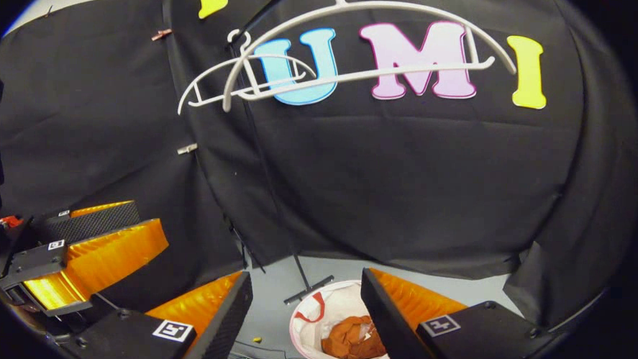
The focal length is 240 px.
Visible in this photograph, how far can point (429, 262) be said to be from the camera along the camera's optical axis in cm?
100.0

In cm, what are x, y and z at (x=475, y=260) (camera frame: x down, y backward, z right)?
(46.1, -87.7, 78.8)

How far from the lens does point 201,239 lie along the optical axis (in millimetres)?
1100

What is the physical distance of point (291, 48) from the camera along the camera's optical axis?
0.685m

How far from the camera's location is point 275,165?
0.994 metres

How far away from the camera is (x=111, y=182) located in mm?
693

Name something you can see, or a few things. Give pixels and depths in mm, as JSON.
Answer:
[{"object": "white laundry hamper", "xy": [322, 309], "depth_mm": 628}]

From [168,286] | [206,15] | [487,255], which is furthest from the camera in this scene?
[168,286]

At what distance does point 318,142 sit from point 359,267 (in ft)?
2.648

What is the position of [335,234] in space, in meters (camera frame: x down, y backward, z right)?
(0.317, -1.126, 0.086)

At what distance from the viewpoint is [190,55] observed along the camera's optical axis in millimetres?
800

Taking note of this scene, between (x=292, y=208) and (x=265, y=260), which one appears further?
(x=265, y=260)

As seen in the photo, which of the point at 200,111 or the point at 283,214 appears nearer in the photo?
the point at 200,111

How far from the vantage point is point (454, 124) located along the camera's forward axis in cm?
63.8

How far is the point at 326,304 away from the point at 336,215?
0.484m

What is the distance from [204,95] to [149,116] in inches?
11.42

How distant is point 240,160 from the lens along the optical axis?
40.81 inches

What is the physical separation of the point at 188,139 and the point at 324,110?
0.683 m
